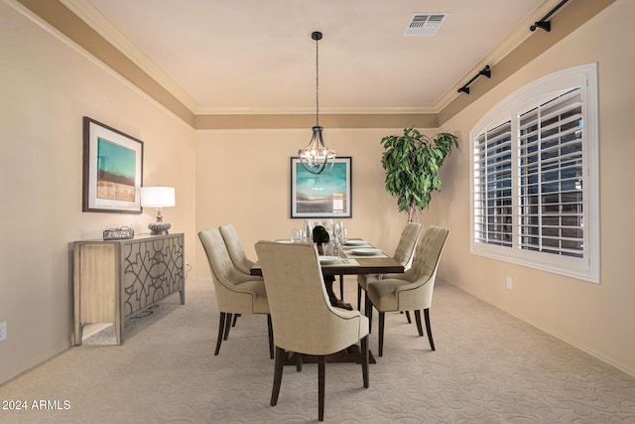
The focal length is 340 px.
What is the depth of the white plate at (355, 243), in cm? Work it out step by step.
Opposite edges: (343, 244), (367, 244)
True span: about 27.9 cm
Span in pixels = 367 - 343 = 24 px
Distance = focal length * true span / span in pixels = 340 * 27.9 / 24 = 395.2 cm
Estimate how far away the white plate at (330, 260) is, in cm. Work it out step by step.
Opposite edges: (319, 260), (339, 259)
True span: about 14.9 cm
Span in pixels = sqrt((339 - 319)^2 + (260 - 259)^2) = 20 px
Distance = focal length * true span / span in pixels = 340 * 14.9 / 20 = 253.3 cm
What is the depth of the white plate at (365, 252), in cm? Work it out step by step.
Opposite edges: (349, 251), (381, 251)
True span: about 27.7 cm
Span in pixels = 381 - 349 = 32 px
Distance = focal length * true span / span in pixels = 340 * 27.7 / 32 = 294.3 cm
